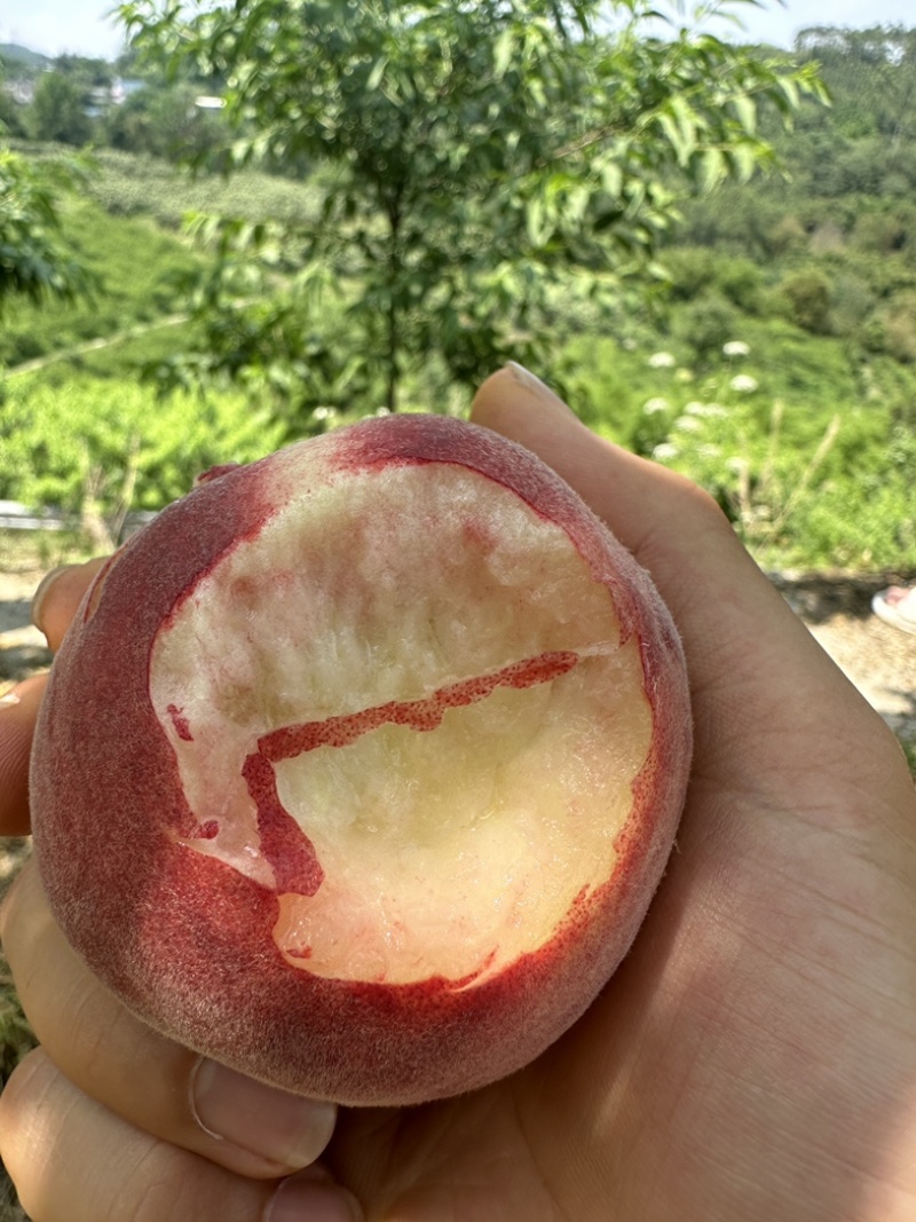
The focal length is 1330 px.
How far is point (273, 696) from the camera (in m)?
0.126
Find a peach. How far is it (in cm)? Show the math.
Pixel: (363, 763)
Endpoints: (212, 1051), (529, 455)
Apparent size = √((529 − 212)² + (1051 − 455)²) = 675 px
Real size ≈ 6.4 cm
Distance from the camera = focal length × real size / apparent size = 1330 × 6.4 / 675 = 12.6 cm
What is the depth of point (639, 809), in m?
0.126
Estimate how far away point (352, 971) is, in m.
0.118
